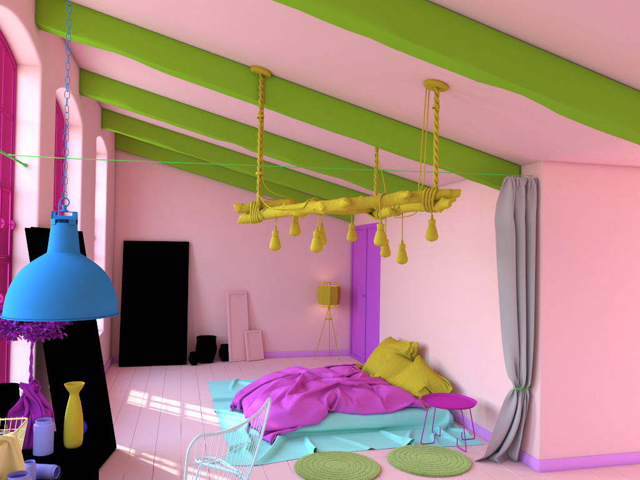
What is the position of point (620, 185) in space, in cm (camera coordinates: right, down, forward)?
(296, -60, 546)

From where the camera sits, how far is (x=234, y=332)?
10.3 meters

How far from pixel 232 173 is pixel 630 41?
319 inches

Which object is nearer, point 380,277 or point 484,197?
point 484,197

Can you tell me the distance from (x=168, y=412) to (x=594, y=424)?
482 centimetres

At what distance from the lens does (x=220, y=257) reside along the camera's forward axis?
10447mm

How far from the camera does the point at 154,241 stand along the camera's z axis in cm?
1010

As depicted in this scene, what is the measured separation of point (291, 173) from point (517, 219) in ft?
14.5

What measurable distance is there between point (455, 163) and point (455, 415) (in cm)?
321

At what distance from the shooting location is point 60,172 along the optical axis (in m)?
6.56

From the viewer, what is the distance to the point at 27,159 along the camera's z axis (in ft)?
15.5

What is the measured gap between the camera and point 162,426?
251 inches

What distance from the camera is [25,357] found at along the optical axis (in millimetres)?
4709

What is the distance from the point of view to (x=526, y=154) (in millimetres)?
5186

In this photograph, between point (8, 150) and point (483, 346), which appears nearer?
point (8, 150)

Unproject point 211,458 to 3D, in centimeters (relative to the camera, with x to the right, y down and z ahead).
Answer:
(-65, 127, 332)

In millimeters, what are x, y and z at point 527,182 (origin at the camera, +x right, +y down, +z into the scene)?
(1985, -613, 5295)

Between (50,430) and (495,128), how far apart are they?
13.2 ft

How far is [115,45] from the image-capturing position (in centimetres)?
464

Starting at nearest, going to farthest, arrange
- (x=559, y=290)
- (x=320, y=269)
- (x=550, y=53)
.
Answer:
(x=550, y=53) < (x=559, y=290) < (x=320, y=269)

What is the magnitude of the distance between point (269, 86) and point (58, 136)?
117 inches

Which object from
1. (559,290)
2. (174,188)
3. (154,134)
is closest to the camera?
(559,290)

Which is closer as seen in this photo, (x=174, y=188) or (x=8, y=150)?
(x=8, y=150)
